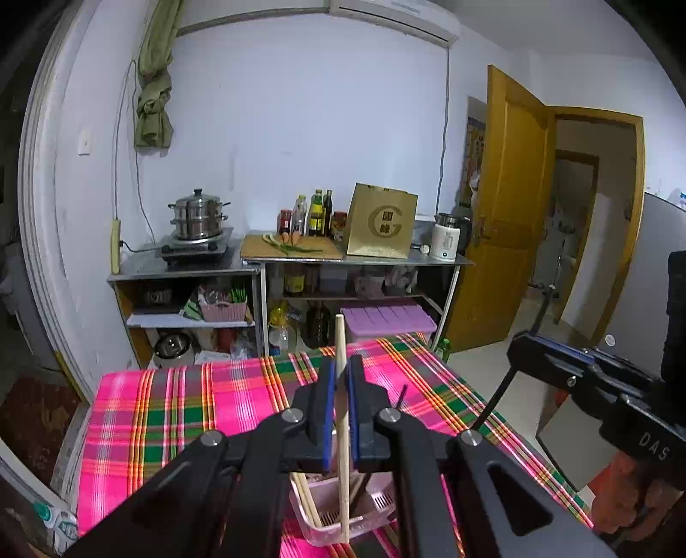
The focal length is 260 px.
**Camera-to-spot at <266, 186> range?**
It's about 1.34 m away.

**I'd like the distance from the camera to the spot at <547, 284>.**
Maybe 3.11 m.

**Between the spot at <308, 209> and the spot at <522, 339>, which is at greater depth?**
The spot at <308, 209> is the more distant one.

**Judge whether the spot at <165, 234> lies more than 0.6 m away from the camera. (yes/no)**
yes

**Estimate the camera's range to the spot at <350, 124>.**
About 1.28 m from the camera.

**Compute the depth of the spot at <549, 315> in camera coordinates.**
Roughly 2.51 m from the viewpoint.

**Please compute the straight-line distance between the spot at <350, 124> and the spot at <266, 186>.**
Somewhere around 0.60 m.

